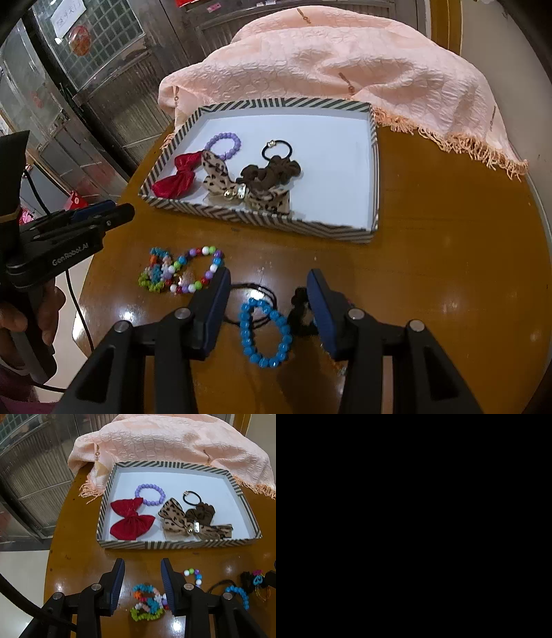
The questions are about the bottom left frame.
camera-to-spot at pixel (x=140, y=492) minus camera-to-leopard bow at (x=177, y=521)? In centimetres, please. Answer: The spot at pixel (x=140, y=492) is farther by 7.9 centimeters.
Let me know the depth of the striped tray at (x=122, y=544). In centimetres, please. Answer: Around 20.9 centimeters.
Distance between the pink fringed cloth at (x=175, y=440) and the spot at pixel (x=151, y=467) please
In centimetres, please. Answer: 11.1 centimeters
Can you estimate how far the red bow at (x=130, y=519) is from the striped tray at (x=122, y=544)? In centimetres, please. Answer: My estimate is 5.2 centimeters.
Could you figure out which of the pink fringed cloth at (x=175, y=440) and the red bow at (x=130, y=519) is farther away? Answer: The pink fringed cloth sits farther back.
